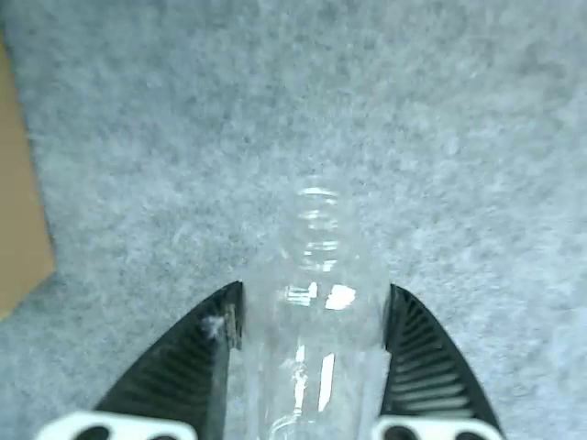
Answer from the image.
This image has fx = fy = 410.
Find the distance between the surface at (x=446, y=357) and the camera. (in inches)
3.7 in
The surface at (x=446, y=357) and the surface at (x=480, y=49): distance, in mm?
111 mm
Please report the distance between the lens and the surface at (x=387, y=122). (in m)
0.157 m
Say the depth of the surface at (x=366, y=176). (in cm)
16.4 cm
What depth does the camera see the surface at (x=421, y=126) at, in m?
0.157 m
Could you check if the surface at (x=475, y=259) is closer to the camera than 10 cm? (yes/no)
No
